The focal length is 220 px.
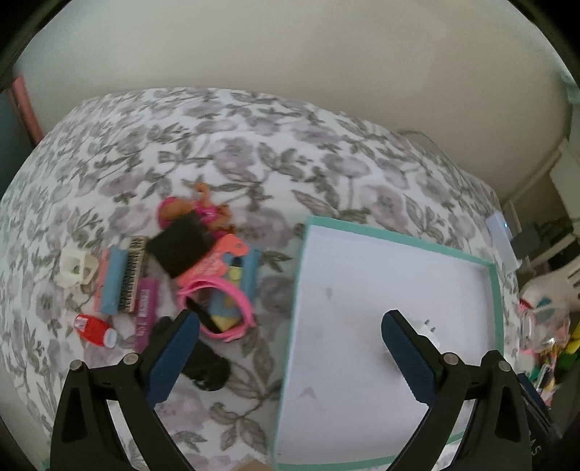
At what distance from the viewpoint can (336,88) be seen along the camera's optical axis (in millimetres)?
341

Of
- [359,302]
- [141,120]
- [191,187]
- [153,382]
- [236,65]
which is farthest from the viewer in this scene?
[236,65]

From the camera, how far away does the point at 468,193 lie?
1.051ft

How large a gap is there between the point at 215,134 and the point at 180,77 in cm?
28.3

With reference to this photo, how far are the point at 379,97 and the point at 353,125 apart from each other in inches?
3.74

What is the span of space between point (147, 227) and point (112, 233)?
53 millimetres

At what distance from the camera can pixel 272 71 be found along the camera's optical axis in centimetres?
33.6

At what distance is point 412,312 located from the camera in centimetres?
20.5

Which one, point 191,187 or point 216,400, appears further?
point 191,187

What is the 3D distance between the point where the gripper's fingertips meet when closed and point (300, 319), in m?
0.068

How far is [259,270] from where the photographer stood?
209mm

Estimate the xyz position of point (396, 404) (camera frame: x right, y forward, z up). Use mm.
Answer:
(106, 161, -153)

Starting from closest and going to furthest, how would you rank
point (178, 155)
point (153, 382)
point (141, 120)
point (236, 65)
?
point (153, 382)
point (178, 155)
point (141, 120)
point (236, 65)

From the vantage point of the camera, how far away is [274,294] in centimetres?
20.1

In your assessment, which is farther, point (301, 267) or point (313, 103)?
point (313, 103)

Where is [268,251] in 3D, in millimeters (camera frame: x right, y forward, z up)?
(-21, 219, -3)

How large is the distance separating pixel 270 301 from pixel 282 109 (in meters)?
0.322

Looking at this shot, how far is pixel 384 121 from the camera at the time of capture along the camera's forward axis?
37.2 cm

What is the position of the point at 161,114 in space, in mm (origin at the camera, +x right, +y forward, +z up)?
(-235, 308, 248)

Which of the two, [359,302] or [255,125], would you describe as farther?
[255,125]

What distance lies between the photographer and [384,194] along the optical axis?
10.75 inches

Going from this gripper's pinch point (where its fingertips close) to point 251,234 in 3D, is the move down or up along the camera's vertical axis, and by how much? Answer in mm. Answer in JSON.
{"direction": "up", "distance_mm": 49}

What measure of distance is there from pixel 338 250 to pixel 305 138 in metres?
0.185

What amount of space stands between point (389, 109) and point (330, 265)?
0.356m

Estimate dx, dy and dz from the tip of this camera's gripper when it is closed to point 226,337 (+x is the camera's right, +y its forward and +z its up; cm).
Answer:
(-5.1, 3.7, -3.8)

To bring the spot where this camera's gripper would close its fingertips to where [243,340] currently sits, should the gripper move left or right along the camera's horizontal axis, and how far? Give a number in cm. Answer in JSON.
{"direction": "left", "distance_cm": 4.0}

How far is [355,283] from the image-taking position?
0.212 metres
